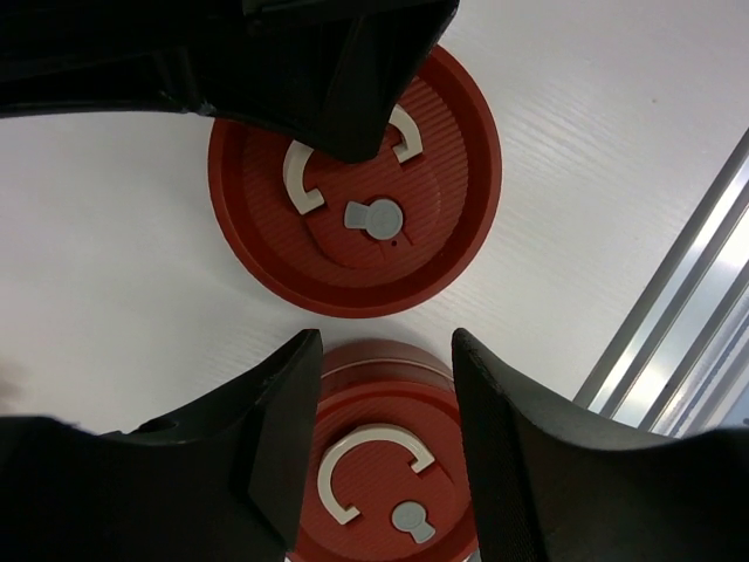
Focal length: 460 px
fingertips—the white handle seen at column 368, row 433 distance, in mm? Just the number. 76
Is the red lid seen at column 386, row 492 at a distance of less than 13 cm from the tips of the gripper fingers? yes
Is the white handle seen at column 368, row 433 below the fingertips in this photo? yes
